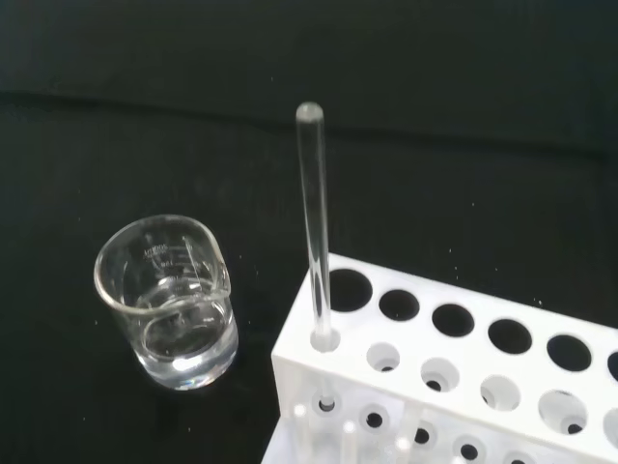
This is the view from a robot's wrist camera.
Would you say pixel x=12, y=422 or pixel x=234, y=184 is farther from the camera?
(1) pixel x=234, y=184 (2) pixel x=12, y=422
(1) pixel x=234, y=184
Would you say pixel x=131, y=360 or pixel x=522, y=419 is farther from the camera?
(1) pixel x=522, y=419 (2) pixel x=131, y=360
(2) pixel x=131, y=360
Would you say pixel x=233, y=99 or pixel x=278, y=279 is farther from the camera?
(1) pixel x=233, y=99 (2) pixel x=278, y=279
(1) pixel x=233, y=99
does pixel x=429, y=195 exceed 26 centimetres in distance from the camera
(1) No (2) Yes
(2) Yes
Using depth, how far is pixel x=234, y=184 from pixel x=429, y=195?
(1) 35.1 centimetres (2) 23.8 centimetres (3) 16.1 centimetres (4) 10.9 centimetres
(3) 16.1 centimetres
